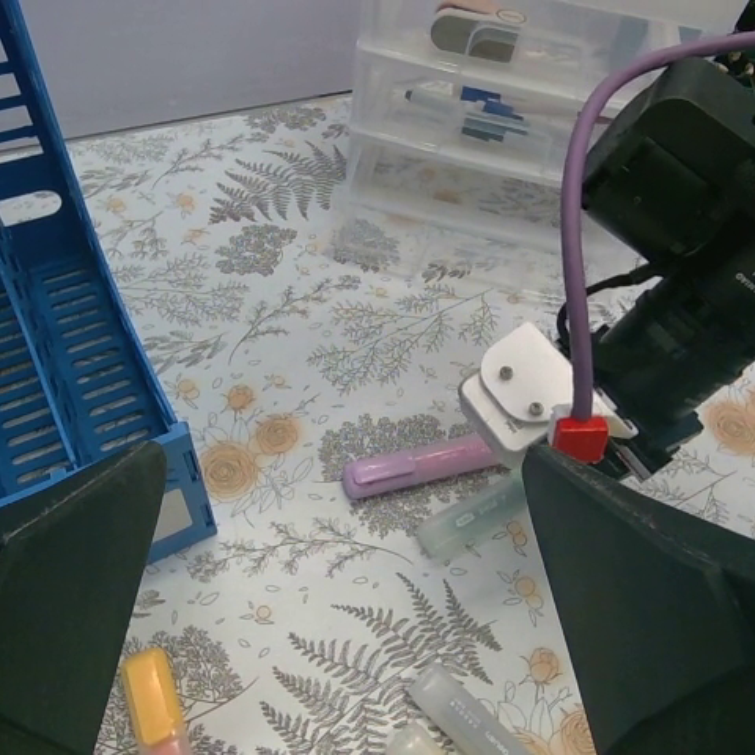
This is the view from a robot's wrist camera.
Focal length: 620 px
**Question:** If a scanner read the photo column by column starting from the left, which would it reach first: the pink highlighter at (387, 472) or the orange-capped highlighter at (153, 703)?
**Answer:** The orange-capped highlighter.

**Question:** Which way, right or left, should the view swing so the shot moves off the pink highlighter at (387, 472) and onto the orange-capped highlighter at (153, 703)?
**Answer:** Left.

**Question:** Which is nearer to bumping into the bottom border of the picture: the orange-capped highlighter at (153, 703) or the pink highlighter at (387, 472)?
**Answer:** The orange-capped highlighter.

